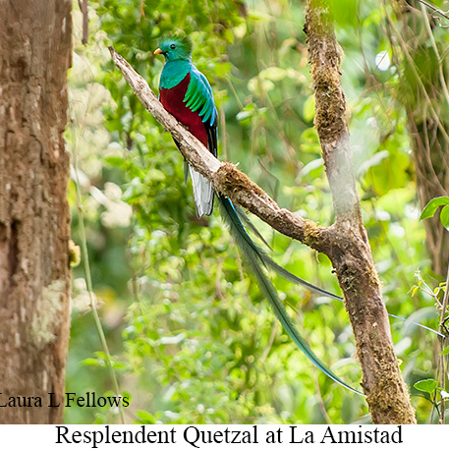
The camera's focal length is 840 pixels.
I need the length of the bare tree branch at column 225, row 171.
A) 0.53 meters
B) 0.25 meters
A

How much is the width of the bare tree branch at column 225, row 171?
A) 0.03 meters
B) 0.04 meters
B

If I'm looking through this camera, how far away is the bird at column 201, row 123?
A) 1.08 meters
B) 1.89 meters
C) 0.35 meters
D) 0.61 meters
B

